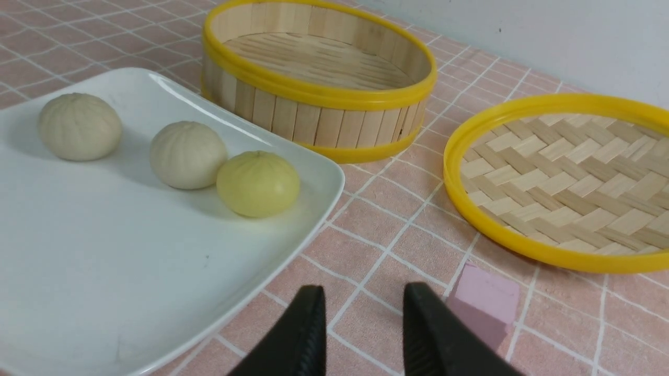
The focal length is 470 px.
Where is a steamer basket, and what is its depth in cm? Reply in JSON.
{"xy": [314, 68], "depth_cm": 49.6}
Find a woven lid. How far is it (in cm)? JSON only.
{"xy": [565, 171], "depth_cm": 42.4}
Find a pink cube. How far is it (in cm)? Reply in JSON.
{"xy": [484, 296], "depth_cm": 26.9}
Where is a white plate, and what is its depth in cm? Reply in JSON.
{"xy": [136, 264], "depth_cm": 28.5}
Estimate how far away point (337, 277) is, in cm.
30.7
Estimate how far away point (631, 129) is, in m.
0.44
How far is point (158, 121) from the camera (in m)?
0.40
